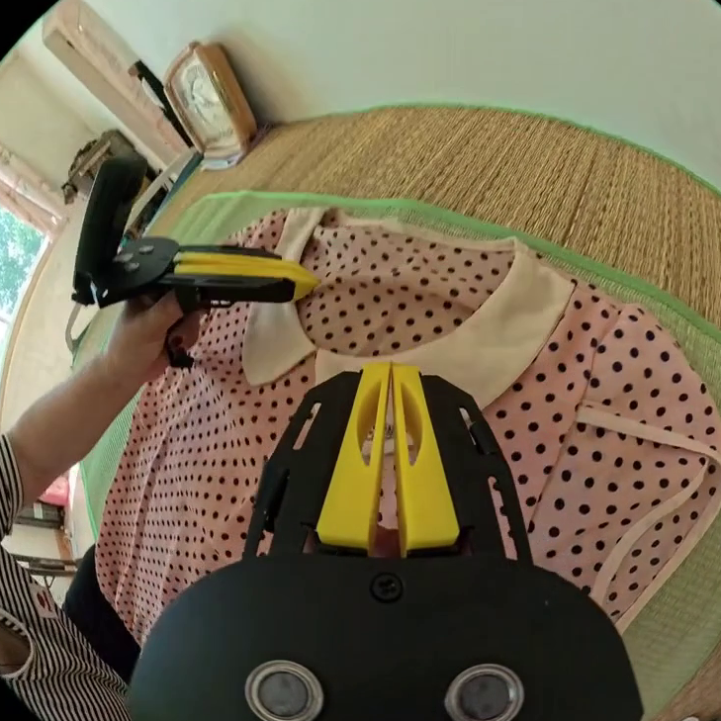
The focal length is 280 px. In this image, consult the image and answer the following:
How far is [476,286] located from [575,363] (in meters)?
0.077

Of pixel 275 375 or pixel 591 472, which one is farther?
pixel 275 375

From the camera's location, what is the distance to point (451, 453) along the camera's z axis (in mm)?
75

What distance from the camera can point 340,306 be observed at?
0.200 m

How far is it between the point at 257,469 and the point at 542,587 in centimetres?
18.5

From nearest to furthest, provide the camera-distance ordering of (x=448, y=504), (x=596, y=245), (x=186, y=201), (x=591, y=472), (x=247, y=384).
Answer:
1. (x=448, y=504)
2. (x=591, y=472)
3. (x=596, y=245)
4. (x=247, y=384)
5. (x=186, y=201)

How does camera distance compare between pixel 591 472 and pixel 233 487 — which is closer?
pixel 591 472

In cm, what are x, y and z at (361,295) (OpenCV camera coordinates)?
(0.0, -4.7, 19.5)

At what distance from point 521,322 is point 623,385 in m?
0.069

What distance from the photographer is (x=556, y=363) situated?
130 millimetres

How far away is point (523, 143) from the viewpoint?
19.2cm

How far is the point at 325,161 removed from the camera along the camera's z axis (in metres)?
0.304

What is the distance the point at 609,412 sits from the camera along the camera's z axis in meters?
0.108

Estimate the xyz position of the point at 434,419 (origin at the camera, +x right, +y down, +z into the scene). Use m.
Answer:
(0.024, 0.019, 0.087)

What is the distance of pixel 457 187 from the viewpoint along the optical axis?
0.203 m

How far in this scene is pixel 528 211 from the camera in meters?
0.170

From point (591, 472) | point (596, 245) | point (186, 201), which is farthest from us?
point (186, 201)

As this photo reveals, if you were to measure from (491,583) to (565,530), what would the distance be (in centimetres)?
10.6

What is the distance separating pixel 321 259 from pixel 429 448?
191 mm

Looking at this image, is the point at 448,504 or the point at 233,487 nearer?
the point at 448,504

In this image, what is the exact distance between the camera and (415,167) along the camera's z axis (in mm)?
230

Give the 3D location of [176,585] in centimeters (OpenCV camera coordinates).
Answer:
(-18.0, 20.5, 17.5)

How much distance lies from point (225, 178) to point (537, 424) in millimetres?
638
